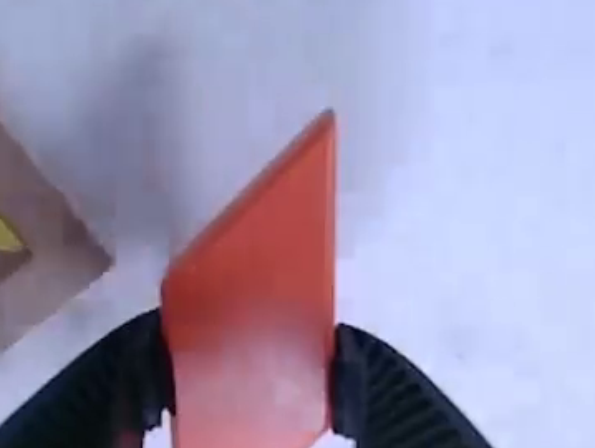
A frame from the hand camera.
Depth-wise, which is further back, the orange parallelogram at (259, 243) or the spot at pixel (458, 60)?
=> spot at pixel (458, 60)
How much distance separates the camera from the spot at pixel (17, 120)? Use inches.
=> 4.8
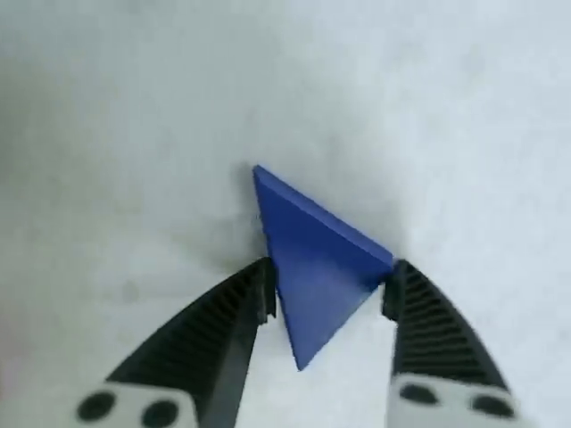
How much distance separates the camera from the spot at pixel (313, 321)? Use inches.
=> 4.8
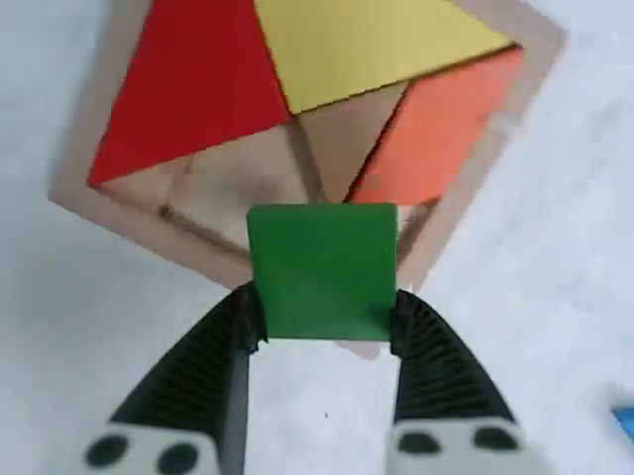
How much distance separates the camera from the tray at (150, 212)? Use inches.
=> 5.7
